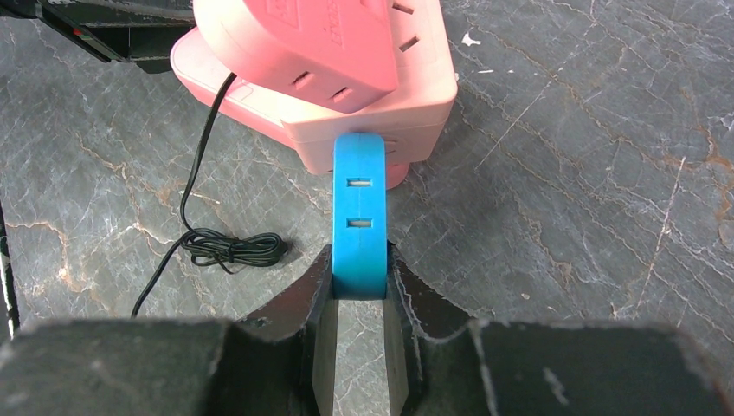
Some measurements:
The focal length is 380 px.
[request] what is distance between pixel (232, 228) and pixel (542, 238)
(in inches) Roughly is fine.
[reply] ~7 inches
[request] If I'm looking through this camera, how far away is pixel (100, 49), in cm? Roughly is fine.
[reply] ~21 centimeters
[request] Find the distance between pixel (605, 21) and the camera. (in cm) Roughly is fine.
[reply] ~20 centimeters
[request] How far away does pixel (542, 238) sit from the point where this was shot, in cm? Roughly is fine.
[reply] ~18 centimeters
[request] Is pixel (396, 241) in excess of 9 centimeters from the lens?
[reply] yes
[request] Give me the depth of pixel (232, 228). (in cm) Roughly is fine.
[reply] ~23 centimeters
